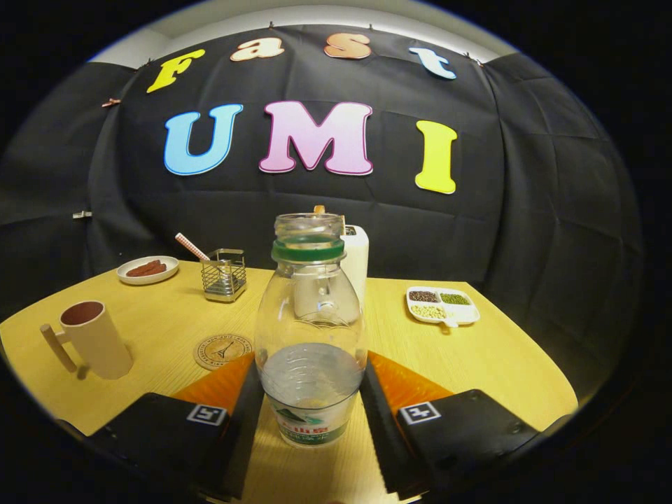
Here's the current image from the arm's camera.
Prompt: Along the viewing direction, how far away is the surface at (159, 275)? Give it in cm. Digits only.
Response: 47.3

Prompt: dist the surface at (203, 130) to the bottle at (311, 329)? Give it in cm. Digits only. If something is missing from the image, reply 'null'.
Response: 86.2

Prompt: How far does the surface at (311, 250) sit from the surface at (187, 281)? Give it in cm. Digits only.
Response: 56.4

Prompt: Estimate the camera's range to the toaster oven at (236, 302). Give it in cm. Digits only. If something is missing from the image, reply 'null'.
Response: null

